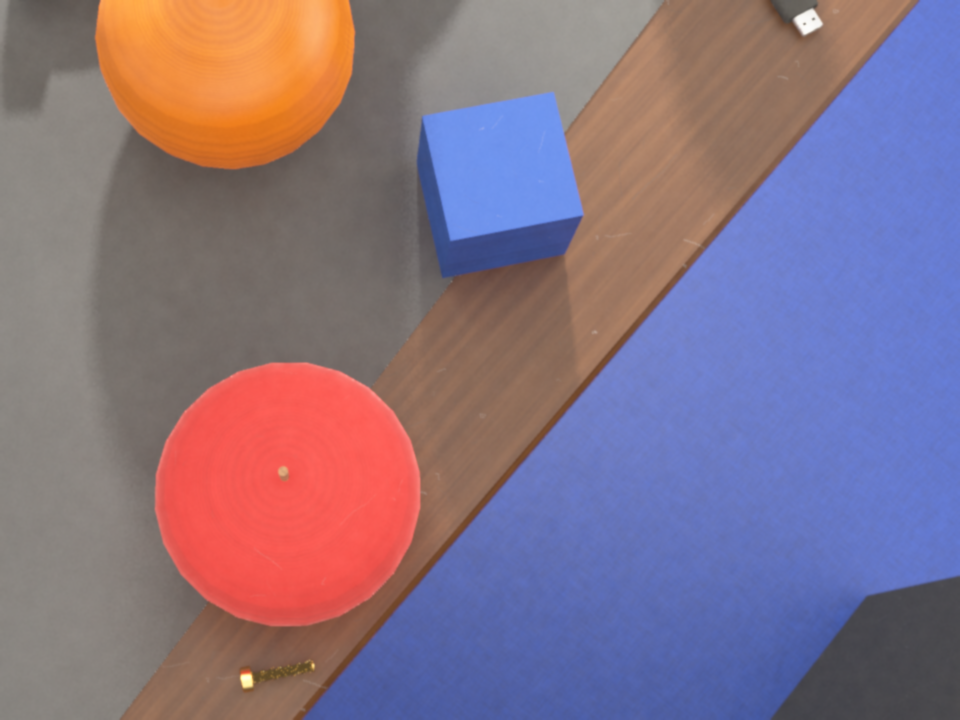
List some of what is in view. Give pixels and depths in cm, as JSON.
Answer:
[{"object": "block", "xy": [498, 184], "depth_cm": 47.9}, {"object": "plug", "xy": [799, 14], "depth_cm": 54.1}]

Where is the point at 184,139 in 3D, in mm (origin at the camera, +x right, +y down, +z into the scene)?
(-86, -64, 471)

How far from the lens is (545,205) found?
0.479m

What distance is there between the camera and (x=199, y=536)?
43.3 centimetres

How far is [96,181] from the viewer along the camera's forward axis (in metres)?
0.513

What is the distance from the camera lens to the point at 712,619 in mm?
1382

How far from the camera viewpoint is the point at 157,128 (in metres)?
0.471

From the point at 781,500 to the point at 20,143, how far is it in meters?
1.002

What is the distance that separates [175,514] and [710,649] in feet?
3.281

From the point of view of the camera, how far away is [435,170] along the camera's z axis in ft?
1.568

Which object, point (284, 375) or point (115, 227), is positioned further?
point (115, 227)

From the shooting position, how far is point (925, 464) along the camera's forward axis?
1426 millimetres

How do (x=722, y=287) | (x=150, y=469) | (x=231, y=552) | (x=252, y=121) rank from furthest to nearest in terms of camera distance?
(x=722, y=287)
(x=150, y=469)
(x=252, y=121)
(x=231, y=552)

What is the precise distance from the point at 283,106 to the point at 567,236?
96mm

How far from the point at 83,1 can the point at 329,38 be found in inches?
4.11

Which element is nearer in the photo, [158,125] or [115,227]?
[158,125]

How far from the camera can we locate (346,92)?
0.526m

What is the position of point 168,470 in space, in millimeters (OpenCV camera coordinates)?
(-85, 30, 443)
